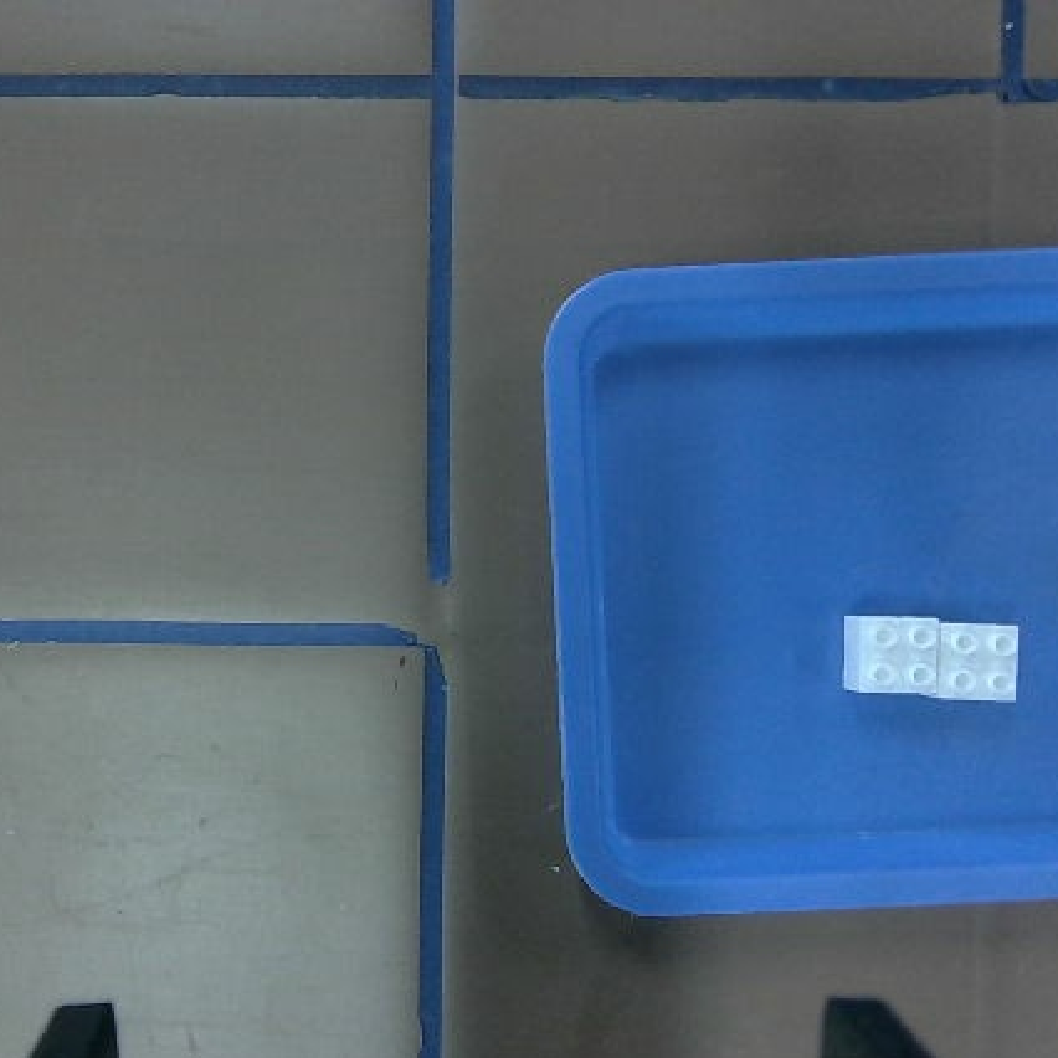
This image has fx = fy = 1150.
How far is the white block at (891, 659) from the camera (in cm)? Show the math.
True size ~ 3.1 cm
Edge pixels: (890, 690), (893, 616)
Size in pixels = sqrt((893 - 890)**2 + (690 - 616)**2) = 74 px
Distance from the camera = focal length * true size / size in pixels = 1150 * 3.1 / 74 = 48.2 cm
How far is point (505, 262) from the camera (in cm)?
50.5
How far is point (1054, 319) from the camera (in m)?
0.495
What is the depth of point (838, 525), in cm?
50.1
